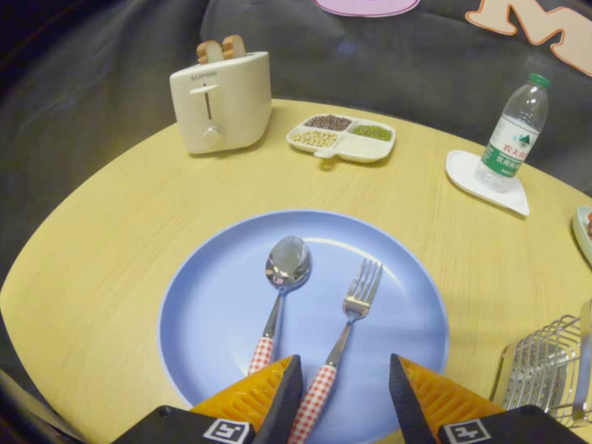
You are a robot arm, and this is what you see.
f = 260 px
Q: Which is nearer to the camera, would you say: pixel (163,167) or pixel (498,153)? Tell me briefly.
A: Pixel (498,153) is the nearer one.
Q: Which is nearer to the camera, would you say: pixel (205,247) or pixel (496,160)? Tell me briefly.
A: Pixel (205,247) is the nearer one.
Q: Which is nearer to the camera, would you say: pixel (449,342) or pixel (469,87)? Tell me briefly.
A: Pixel (449,342) is the nearer one.
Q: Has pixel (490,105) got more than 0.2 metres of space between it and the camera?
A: yes
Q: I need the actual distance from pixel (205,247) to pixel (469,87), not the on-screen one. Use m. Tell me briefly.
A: Looks like 0.592 metres.
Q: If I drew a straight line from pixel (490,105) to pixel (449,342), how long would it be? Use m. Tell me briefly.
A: That's roughly 0.568 metres.
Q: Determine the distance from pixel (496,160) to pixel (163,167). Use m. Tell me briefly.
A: I get 0.509 metres.
